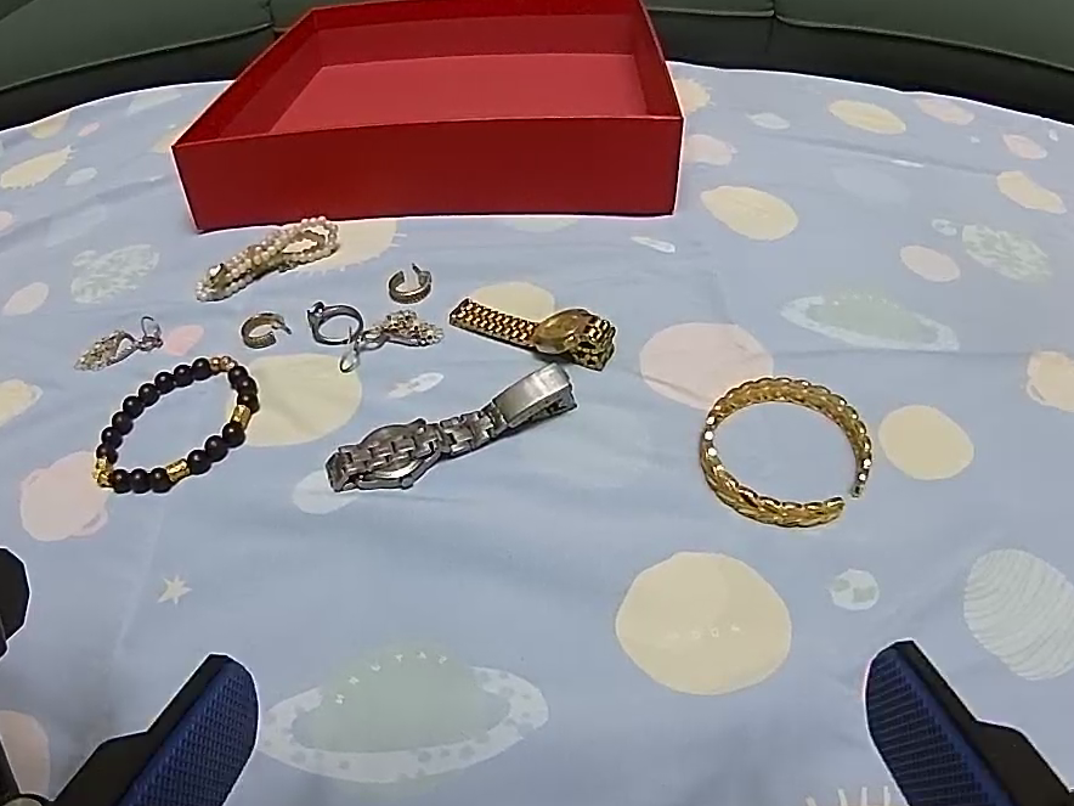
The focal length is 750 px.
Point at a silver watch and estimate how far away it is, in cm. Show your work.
Position in the image: (395, 454)
Edges: (329, 481), (573, 390)
Span in the image = √((573 − 329)² + (481 − 390)²) = 260 px
Actual span ≈ 8.3 cm
Depth = focal length × actual span ÷ span in the image = 750 × 8.3 ÷ 260 = 23.9 cm
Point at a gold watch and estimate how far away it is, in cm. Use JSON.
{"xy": [570, 333], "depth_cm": 26.1}
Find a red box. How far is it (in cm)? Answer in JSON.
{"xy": [321, 102], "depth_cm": 44.3}
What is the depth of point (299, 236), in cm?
31.2
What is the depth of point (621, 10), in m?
0.464
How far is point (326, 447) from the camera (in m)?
0.240
